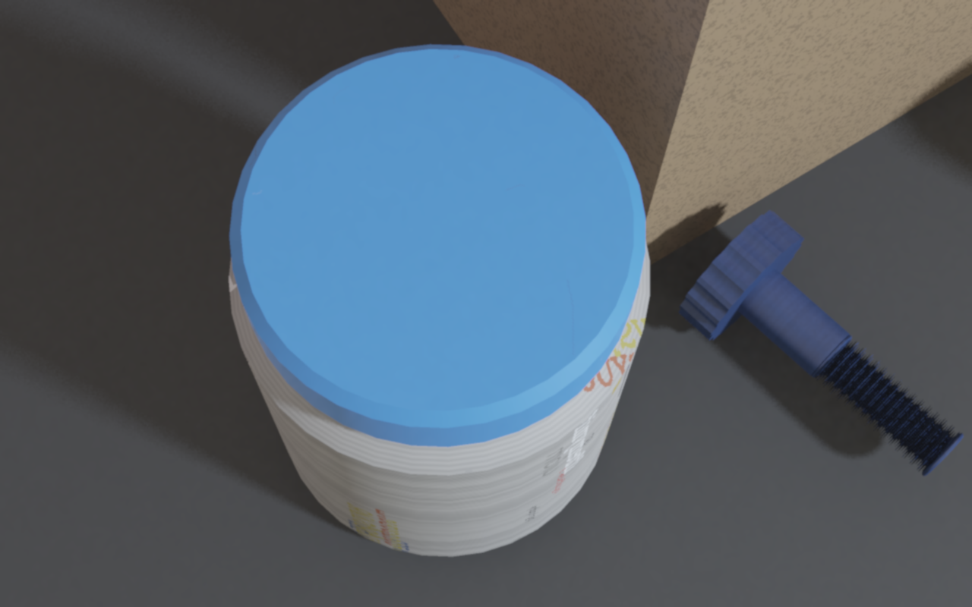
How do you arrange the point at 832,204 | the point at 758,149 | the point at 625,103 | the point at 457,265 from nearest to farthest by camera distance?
the point at 457,265
the point at 625,103
the point at 758,149
the point at 832,204

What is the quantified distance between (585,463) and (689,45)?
84mm

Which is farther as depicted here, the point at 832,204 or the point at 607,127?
the point at 832,204

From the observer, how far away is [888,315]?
0.322 m

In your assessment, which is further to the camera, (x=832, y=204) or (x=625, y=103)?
(x=832, y=204)

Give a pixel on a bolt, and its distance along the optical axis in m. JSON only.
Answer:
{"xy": [808, 334], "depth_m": 0.299}

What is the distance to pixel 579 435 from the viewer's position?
0.243 metres

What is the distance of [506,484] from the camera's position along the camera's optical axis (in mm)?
246

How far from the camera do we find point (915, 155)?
336 mm

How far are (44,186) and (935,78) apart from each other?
19.9 cm

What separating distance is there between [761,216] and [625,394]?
4.8 cm

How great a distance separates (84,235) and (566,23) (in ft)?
0.395

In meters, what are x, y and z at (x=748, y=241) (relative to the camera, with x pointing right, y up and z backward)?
(0.053, 0.012, -0.297)

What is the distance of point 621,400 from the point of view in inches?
12.39

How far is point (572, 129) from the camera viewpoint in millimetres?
231

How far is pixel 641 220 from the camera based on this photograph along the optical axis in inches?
8.94

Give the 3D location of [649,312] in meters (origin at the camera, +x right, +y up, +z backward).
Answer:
(0.036, -0.002, -0.322)

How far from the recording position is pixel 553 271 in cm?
22.3
